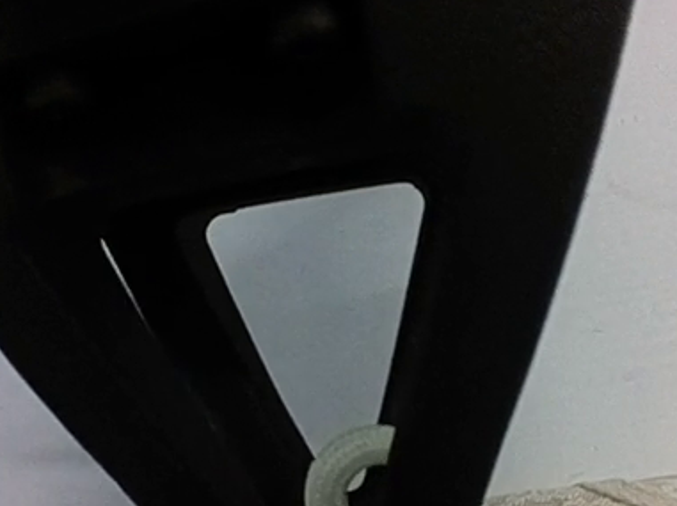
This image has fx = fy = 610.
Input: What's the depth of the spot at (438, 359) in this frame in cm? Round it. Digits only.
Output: 5
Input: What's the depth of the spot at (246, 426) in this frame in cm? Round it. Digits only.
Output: 8
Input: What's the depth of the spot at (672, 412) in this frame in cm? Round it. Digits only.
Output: 15
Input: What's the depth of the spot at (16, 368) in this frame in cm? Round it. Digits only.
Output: 5
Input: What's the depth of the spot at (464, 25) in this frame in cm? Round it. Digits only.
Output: 4
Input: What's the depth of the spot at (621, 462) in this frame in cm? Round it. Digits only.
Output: 15
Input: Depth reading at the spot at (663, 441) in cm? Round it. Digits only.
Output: 15
